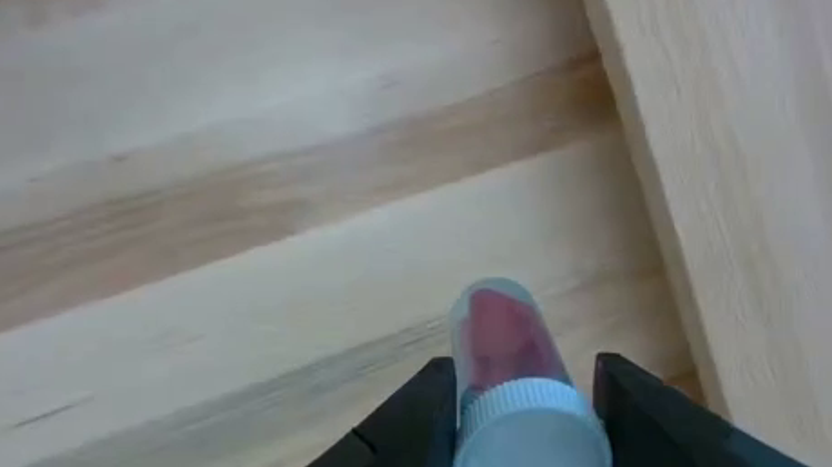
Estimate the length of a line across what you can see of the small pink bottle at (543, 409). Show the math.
Real size ≈ 2.0 cm
Edges: (459, 409), (593, 409)
Apparent size = 593 − 459 = 134 px
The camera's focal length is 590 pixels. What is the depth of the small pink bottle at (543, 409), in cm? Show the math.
Depth = focal length × real size ÷ apparent size = 590 × 2.0 ÷ 134 = 8.8 cm
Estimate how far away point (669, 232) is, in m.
0.18
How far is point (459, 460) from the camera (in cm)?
8.5
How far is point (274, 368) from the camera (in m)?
0.20
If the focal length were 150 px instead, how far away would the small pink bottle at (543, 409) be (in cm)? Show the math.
Depth = focal length × real size ÷ apparent size = 150 × 2.0 ÷ 134 = 2.2 cm
